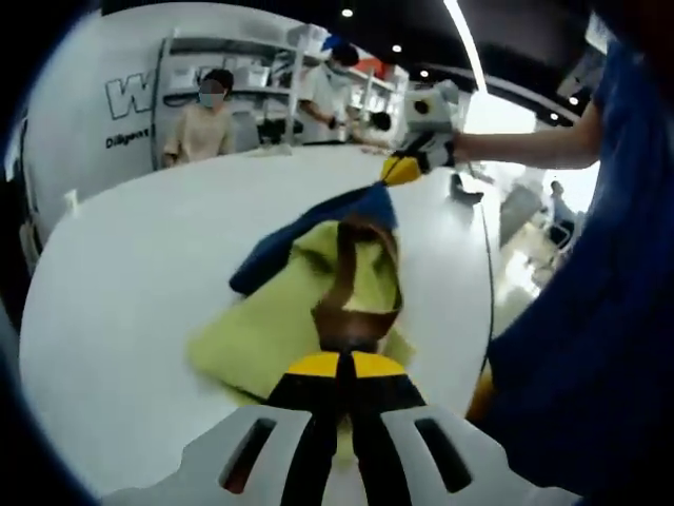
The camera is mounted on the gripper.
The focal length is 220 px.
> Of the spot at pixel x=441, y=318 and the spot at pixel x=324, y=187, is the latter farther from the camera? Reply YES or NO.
YES
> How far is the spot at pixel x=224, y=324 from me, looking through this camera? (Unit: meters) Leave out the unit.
0.164
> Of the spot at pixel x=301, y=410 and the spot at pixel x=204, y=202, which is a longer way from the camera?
spot at pixel x=204, y=202
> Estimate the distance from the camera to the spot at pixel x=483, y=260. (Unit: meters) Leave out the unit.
0.388
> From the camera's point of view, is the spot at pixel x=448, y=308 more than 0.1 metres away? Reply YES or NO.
YES
